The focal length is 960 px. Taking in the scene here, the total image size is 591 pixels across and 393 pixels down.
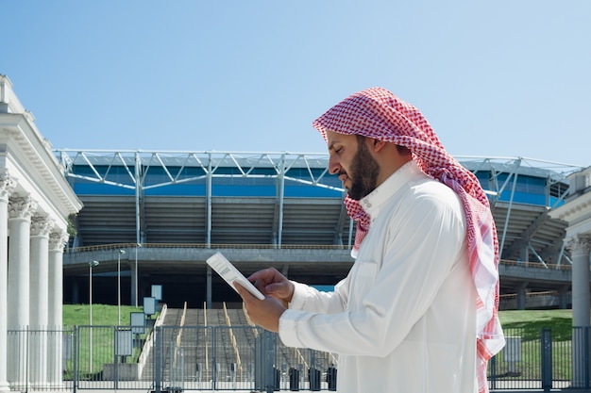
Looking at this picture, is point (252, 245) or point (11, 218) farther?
point (252, 245)

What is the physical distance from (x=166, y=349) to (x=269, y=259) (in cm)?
4270

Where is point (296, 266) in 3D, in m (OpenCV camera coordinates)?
(0.11, 5.64, 77.69)

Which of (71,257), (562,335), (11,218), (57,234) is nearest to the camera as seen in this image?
(11,218)

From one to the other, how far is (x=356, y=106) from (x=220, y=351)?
41721 mm

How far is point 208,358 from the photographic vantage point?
41094 millimetres

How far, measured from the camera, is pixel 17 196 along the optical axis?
27.9 m

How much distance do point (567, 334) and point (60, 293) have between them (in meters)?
25.4

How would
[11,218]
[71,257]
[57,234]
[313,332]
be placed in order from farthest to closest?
1. [71,257]
2. [57,234]
3. [11,218]
4. [313,332]

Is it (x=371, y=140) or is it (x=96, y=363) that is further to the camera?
(x=96, y=363)

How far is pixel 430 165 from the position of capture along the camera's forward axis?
3391mm

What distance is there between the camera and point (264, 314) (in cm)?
320

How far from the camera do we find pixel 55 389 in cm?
3061

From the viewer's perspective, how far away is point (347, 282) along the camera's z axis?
3658mm

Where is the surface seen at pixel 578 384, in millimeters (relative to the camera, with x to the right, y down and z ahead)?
(9364, 6253, 31891)

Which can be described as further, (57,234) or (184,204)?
(184,204)

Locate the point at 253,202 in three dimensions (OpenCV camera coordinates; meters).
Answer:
(-3.41, 0.46, 78.25)

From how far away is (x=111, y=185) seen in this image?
256 feet

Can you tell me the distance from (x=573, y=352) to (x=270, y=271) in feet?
98.1

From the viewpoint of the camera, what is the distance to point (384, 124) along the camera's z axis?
3285 mm

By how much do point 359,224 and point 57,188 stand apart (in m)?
29.6

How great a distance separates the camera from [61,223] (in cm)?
3553

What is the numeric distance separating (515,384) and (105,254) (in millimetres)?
45964
